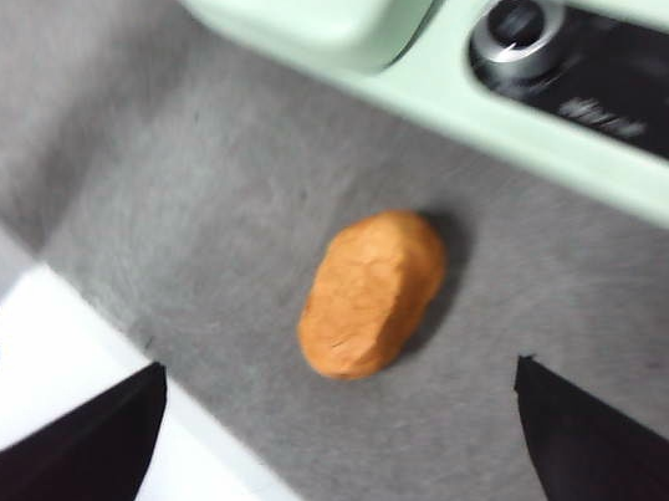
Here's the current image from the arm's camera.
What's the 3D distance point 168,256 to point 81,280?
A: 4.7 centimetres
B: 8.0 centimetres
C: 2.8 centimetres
B: 8.0 centimetres
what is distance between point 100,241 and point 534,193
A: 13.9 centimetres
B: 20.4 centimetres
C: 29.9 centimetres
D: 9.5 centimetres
C: 29.9 centimetres
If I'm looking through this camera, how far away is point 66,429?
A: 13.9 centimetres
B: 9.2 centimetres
B: 9.2 centimetres
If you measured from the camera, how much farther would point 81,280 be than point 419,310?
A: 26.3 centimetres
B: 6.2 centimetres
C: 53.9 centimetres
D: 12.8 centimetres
D: 12.8 centimetres
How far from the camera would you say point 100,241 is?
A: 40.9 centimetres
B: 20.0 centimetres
A: 40.9 centimetres
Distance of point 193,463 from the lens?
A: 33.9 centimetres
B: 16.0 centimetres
A: 33.9 centimetres
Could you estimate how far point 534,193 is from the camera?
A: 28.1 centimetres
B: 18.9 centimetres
A: 28.1 centimetres
